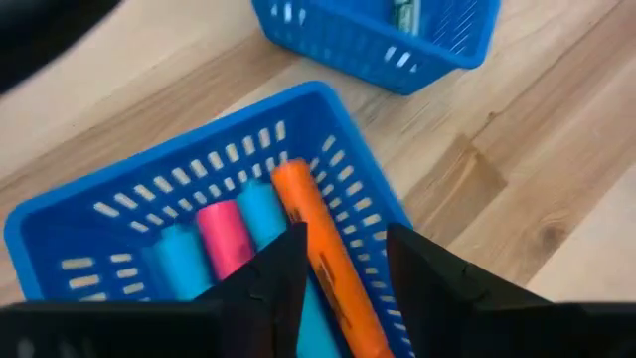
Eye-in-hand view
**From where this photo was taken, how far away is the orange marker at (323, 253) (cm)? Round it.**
13

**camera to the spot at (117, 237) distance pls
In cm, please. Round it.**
13

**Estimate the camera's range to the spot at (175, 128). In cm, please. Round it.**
16

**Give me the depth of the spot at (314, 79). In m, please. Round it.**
0.18

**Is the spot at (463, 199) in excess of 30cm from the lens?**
No

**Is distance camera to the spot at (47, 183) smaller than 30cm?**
Yes

